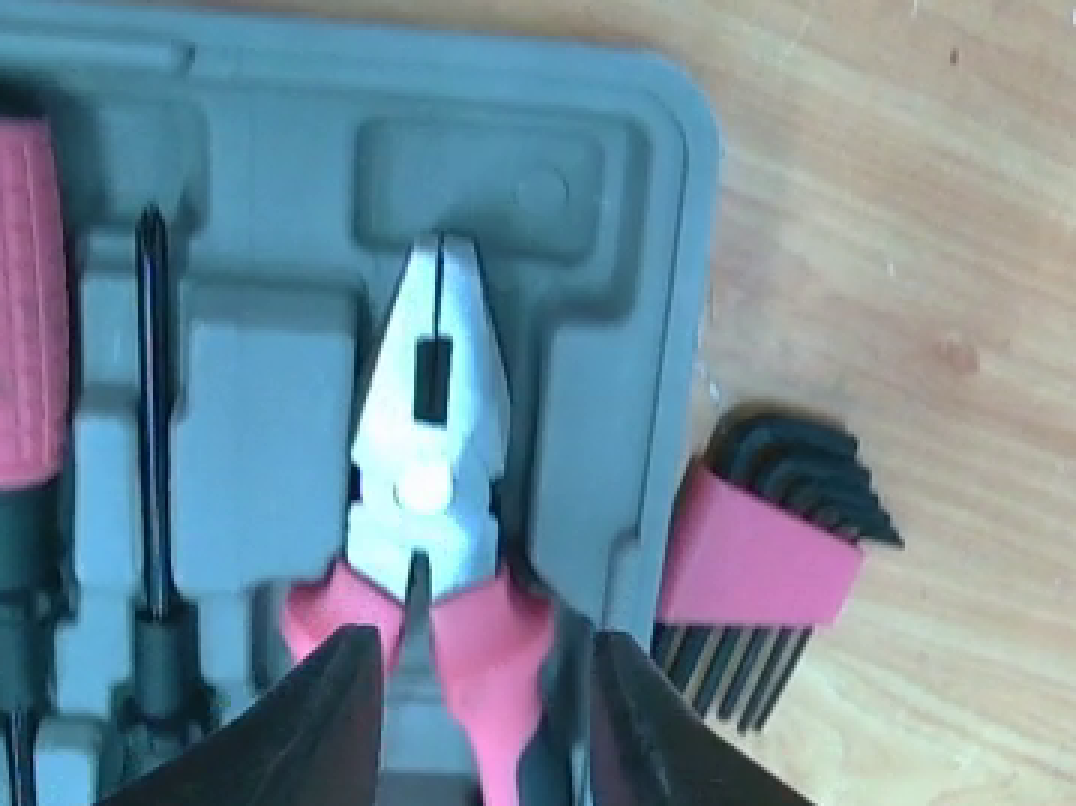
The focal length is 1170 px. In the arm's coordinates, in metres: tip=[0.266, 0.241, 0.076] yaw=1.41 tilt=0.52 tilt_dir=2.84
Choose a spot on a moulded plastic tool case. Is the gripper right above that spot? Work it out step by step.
Moulded plastic tool case: pixel (298, 148)
Where the gripper would land: (472, 548)
Error right in the image ~ -0.025 m
Error up in the image ~ 0.061 m
Image right, in the arm's axes = (cos(yaw), sin(yaw)) = (cos(1.41), sin(1.41)) = (0.160, 0.987)
Image up, in the arm's axes = (-sin(yaw), cos(yaw)) = (-0.987, 0.160)
Move = error right * image right + error up * image up = -0.025 * (0.160, 0.987) + 0.061 * (-0.987, 0.160) = (-0.064, -0.015) m
New position = tip + move = (0.266, 0.241) + (-0.064, -0.015) = (0.202, 0.226) m
Length of the move = sqrt((-0.064)**2 + (-0.015)**2) = 0.066 m
Lined up (within 0.02 m)? 0.066 >= 0.02, so no
